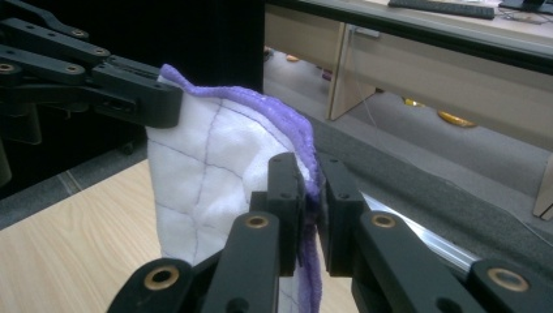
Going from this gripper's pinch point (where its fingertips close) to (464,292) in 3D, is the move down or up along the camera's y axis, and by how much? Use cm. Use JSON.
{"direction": "down", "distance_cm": 1.7}

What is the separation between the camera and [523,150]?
167.6cm

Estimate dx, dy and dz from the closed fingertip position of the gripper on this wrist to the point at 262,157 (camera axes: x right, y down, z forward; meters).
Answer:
(-0.014, -0.006, 0.003)

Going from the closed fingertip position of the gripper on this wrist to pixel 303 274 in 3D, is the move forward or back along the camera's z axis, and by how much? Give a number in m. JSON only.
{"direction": "back", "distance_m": 0.018}

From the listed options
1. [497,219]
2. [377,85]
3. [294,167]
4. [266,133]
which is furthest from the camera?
[377,85]

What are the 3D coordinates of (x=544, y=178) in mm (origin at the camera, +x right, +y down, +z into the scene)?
(1385, 112, 1453)

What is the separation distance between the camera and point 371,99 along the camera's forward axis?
2088 millimetres

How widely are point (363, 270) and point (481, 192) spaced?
168.7 cm

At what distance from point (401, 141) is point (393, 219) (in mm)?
1793

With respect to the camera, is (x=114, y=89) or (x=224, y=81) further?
(x=224, y=81)

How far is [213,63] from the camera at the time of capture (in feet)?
4.871

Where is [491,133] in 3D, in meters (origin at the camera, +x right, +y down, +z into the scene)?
(1.381, -0.145, 1.805)

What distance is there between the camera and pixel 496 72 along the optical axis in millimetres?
1169

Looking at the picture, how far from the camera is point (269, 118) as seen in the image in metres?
0.122

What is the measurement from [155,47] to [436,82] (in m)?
1.317

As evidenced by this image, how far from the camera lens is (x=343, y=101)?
183.3 cm

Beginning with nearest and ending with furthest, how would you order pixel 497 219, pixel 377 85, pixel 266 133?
pixel 266 133 < pixel 497 219 < pixel 377 85

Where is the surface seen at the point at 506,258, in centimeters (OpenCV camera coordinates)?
(93.2, 41.4, 113.6)

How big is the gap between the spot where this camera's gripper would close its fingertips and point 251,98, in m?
0.042

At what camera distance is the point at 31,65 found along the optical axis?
0.393 ft

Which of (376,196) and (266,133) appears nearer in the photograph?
(266,133)

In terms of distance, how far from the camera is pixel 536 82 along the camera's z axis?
110.1 centimetres

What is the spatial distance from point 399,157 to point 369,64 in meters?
0.542

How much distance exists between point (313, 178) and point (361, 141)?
1678 mm

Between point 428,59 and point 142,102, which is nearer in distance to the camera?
point 142,102

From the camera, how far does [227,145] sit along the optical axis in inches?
4.91

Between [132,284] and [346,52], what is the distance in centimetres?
168.0
